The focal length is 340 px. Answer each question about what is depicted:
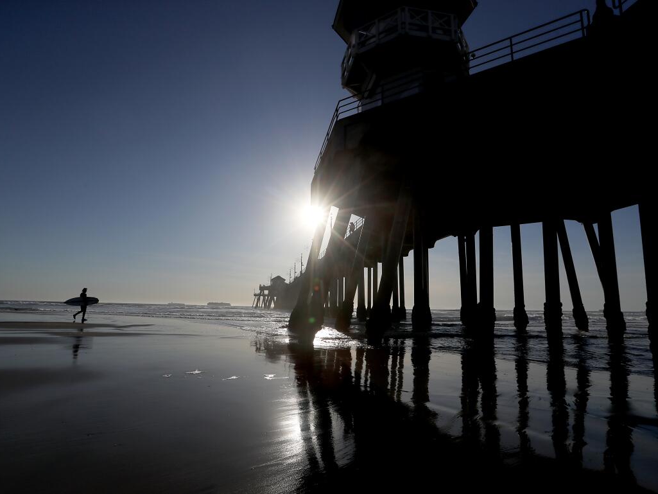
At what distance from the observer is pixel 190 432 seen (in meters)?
2.67

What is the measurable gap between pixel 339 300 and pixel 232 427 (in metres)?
31.2

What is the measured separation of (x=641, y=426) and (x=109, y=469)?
4.12 metres

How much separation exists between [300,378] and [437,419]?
2.38 m

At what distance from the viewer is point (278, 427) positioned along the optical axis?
9.34 feet

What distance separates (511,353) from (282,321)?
21515mm

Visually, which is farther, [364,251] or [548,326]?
[364,251]

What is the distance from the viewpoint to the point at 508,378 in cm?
506

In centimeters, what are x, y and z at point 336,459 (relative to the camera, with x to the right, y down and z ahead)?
(4, 140, 224)

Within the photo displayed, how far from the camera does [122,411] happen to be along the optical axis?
10.5 feet

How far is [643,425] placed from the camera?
3038 millimetres

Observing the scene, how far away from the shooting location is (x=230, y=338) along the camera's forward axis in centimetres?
1124

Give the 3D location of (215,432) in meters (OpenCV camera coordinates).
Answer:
(-0.91, 1.48, 2.68)

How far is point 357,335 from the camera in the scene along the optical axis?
1268 centimetres

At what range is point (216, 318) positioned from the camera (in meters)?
29.4

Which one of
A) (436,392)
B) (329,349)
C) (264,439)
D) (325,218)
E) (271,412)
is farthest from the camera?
(325,218)

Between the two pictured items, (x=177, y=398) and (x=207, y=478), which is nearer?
(x=207, y=478)

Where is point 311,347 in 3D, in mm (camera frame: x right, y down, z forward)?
(-469, 2640, 8933)

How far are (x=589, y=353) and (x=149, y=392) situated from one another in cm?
920

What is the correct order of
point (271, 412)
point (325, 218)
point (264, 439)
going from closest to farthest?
point (264, 439), point (271, 412), point (325, 218)

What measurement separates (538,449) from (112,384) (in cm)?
467

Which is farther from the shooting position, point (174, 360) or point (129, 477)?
point (174, 360)

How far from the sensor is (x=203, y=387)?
4.22m
